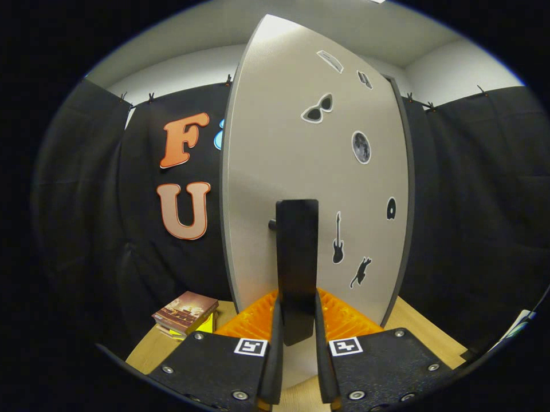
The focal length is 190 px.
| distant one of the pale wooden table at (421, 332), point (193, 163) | Point (193, 163) |
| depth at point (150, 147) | 793 mm |
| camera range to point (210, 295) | 775 mm |
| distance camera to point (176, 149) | 781 mm |
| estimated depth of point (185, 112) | 791 mm |
